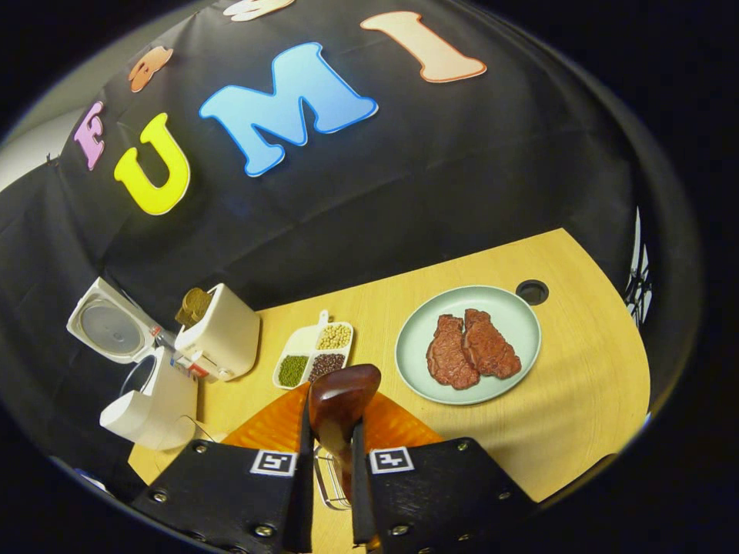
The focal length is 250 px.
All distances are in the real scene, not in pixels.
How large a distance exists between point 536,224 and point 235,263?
2.637ft

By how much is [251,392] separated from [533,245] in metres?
0.663

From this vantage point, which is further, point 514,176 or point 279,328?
point 279,328

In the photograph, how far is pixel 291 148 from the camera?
44.5 cm

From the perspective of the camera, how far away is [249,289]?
0.681m

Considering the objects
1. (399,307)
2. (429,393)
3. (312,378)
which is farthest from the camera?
(399,307)

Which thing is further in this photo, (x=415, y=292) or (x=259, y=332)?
(x=259, y=332)

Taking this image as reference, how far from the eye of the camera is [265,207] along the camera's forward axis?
1.738 feet

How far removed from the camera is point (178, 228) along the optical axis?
0.551 m

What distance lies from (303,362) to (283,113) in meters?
0.575

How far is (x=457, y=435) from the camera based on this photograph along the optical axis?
0.738 feet

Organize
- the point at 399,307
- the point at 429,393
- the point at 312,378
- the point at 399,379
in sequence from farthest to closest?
the point at 399,307 > the point at 312,378 > the point at 399,379 > the point at 429,393

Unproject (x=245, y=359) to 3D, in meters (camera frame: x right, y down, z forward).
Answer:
(-0.258, 0.204, 0.456)

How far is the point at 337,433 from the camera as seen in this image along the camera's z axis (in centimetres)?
9.0

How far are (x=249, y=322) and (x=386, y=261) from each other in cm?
37.8

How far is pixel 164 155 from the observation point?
411mm

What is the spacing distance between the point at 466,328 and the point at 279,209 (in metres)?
0.480

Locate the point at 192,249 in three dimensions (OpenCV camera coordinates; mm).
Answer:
(-517, -96, 594)

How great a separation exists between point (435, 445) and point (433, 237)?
1.714ft

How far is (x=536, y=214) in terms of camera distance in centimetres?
46.8

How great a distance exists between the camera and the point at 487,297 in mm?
357

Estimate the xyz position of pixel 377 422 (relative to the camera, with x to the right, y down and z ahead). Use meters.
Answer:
(0.007, 0.075, 0.095)

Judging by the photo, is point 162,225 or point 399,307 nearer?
point 399,307
